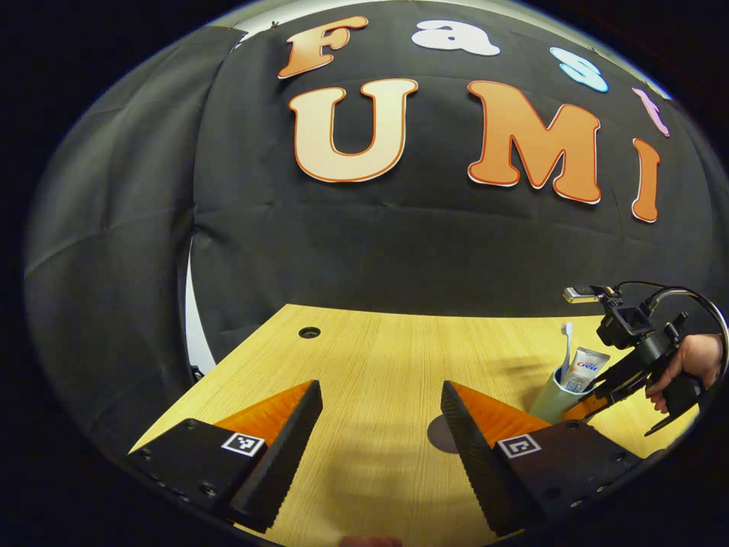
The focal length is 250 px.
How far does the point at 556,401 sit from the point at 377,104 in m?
0.733

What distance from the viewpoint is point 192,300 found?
2.026 feet

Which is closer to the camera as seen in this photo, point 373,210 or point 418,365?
point 418,365

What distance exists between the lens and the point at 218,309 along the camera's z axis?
650 mm

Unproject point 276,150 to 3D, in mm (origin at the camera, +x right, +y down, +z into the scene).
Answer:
(-242, -372, 541)

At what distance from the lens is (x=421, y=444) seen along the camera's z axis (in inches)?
10.40

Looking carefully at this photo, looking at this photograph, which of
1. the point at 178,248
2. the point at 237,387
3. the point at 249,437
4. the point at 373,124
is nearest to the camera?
the point at 249,437

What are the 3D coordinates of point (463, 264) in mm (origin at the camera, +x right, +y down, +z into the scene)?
(247, -26, 572)

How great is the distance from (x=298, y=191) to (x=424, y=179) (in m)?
0.312

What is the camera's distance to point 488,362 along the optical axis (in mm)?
434

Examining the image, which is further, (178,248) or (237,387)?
(178,248)

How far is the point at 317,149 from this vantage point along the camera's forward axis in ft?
1.698

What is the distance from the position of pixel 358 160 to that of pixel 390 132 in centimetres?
10.8

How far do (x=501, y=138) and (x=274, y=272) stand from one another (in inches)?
28.00

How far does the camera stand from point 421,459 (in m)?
0.237

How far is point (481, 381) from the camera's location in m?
0.385

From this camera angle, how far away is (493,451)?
0.194ft

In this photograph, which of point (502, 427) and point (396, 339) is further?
point (396, 339)

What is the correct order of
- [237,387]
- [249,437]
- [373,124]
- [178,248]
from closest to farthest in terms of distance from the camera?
[249,437] → [237,387] → [373,124] → [178,248]

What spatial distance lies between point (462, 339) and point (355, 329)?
26.6 centimetres

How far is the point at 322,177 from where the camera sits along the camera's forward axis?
1.795 ft

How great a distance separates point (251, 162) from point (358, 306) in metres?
0.550

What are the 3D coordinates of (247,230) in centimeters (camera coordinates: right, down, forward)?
(-32.6, -13.5, 60.9)
